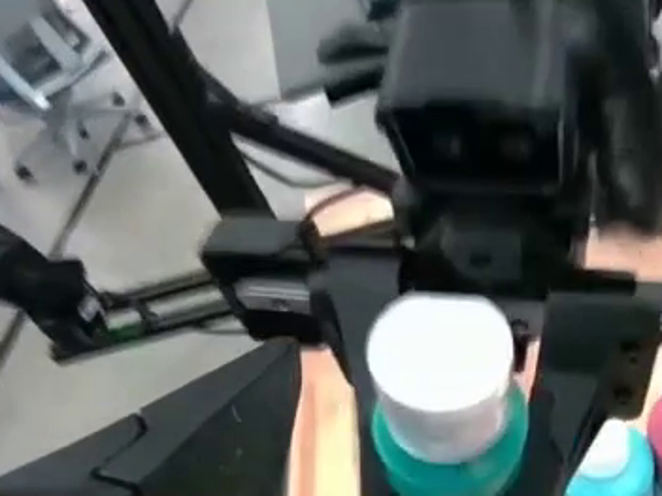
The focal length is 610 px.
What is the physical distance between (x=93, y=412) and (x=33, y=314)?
1.39m

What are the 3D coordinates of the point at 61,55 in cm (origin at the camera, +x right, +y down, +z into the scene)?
(-123.8, -89.7, 312.3)

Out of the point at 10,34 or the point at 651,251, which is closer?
the point at 651,251

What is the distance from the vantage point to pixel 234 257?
0.20m

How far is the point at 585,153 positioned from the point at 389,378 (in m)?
0.08

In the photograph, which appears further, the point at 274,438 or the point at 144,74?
the point at 144,74

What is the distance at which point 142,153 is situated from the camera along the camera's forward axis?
3.07 m

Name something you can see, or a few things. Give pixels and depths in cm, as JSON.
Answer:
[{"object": "white cap", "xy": [440, 368], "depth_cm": 10.7}]

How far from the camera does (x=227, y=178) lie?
0.57m

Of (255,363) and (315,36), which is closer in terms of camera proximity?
(255,363)

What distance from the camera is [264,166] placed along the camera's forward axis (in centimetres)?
63.6

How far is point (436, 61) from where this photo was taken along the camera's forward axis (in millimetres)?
144

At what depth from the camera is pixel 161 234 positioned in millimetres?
2487

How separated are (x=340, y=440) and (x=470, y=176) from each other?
1.295 feet

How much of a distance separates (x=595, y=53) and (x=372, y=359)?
0.09m

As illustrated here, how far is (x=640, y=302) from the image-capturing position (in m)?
0.15

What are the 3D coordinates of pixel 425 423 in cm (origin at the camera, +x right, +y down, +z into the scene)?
(1.7, 3.1, 10.6)

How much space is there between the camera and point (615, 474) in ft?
0.88
